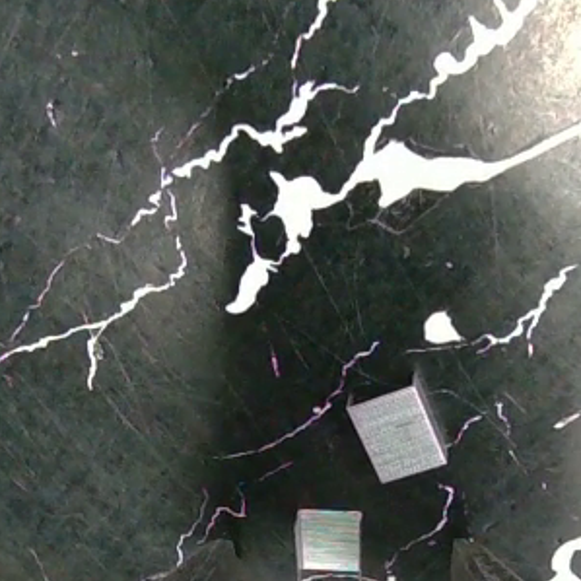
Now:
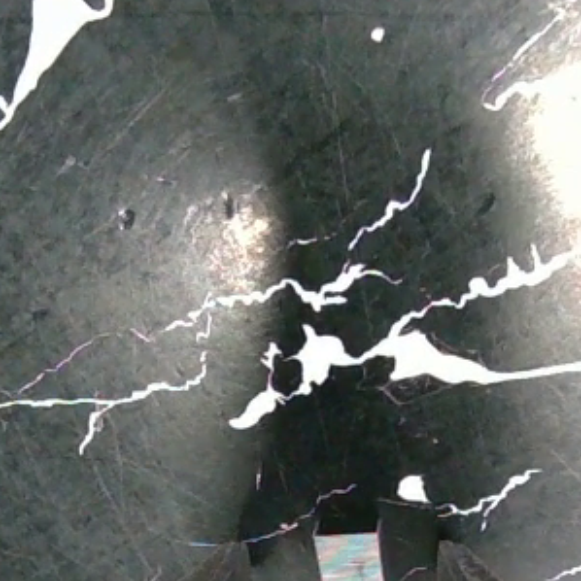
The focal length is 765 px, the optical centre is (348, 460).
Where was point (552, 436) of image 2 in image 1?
[578, 220]
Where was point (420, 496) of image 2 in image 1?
[451, 334]
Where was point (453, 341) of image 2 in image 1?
[436, 139]
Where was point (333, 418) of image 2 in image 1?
[332, 272]
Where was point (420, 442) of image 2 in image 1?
[433, 271]
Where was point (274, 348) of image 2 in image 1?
[248, 210]
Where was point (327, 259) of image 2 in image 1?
[272, 87]
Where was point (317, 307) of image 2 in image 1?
[279, 148]
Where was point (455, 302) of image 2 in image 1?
[425, 92]
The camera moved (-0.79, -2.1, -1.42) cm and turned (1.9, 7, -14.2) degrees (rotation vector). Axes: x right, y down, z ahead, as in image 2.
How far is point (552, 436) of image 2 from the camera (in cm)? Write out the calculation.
In image 1: (578, 220)
Lens distortion: small
Corrected for the turn = (578, 220) rotated by (-1.9, -7, 14.2) degrees = (525, 304)
Disparity in y = 304 − 436 = -132 px
Pixels from centre = 304 − 460 = -156 px
Depth = (focal length × move down − pixels from centre × move ahead) ÷ disparity = (765 × (-2.1) − (-156) × (-1.42)) ÷ (-132) = (-1606.5 − 221.52) ÷ (-132) = -1828.02 ÷ (-132) = 13.8 cm
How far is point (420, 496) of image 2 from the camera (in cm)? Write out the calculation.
In image 1: (451, 334)
Lens distortion: small
Corrected for the turn = (451, 334) rotated by (-1.9, -7, 14.2) degrees = (382, 378)
Disparity in y = 378 − 496 = -118 px
Pixels from centre = 378 − 460 = -82 px
Depth = (focal length × move down − pixels from centre × move ahead) ÷ disparity = (765 × (-2.1) − (-82) × (-1.42)) ÷ (-118) = (-1606.5 − 116.44) ÷ (-118) = -1722.94 ÷ (-118) = 14.6 cm
